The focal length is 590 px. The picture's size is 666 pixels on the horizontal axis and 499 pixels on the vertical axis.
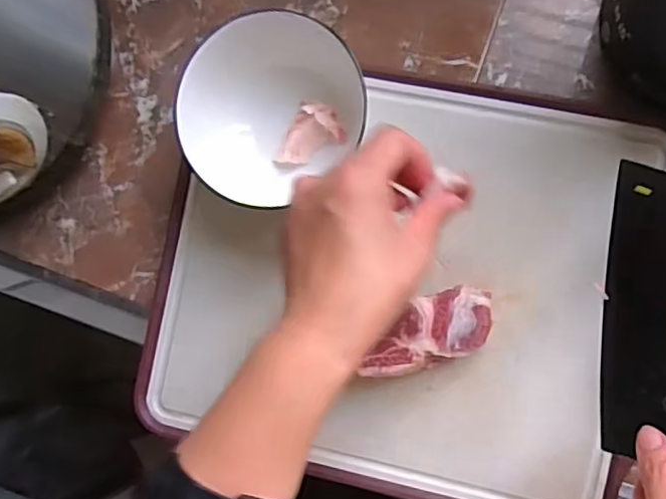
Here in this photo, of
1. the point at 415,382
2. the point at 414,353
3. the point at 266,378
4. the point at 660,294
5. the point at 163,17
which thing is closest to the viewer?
the point at 266,378

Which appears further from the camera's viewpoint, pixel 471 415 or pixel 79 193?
pixel 79 193

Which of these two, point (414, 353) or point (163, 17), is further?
point (163, 17)

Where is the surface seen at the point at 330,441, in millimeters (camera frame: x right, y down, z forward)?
(0, 135, 410)

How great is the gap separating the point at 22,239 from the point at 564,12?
1.498 ft

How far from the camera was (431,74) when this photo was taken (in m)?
0.445

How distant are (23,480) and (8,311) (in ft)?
1.605

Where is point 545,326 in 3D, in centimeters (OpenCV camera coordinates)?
(15.1, 5.5, 39.9)

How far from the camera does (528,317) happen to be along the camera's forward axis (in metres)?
0.404

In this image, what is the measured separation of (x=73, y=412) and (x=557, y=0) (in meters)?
1.269

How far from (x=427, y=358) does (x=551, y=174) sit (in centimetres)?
16.2

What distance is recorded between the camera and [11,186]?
0.457m

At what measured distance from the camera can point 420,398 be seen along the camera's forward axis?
1.358 ft

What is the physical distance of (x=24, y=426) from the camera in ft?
4.084

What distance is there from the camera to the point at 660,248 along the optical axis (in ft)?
0.978

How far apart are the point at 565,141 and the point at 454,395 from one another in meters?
0.200

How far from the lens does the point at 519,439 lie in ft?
1.294

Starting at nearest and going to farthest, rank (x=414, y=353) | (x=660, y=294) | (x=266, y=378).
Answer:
(x=266, y=378), (x=660, y=294), (x=414, y=353)

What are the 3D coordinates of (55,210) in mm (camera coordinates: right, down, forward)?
(-220, -30, 521)

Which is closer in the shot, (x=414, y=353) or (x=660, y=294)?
(x=660, y=294)

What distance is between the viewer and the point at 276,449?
26.3cm

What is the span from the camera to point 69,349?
132.6cm

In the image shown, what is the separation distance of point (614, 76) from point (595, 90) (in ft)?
0.055
